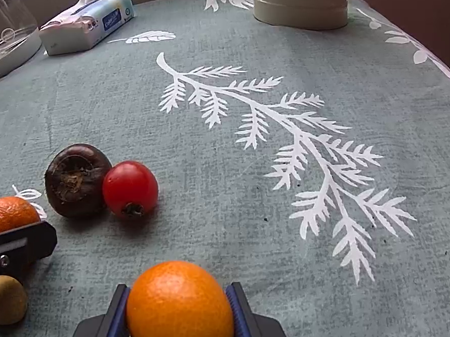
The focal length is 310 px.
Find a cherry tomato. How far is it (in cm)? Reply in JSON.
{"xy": [129, 186], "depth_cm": 15.1}
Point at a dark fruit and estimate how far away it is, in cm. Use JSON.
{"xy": [76, 172], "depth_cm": 16.6}
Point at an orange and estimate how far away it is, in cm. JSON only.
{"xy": [177, 308], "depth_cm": 9.3}
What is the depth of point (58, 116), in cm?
25.9
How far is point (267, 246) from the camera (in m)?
0.14
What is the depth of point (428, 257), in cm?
10.9
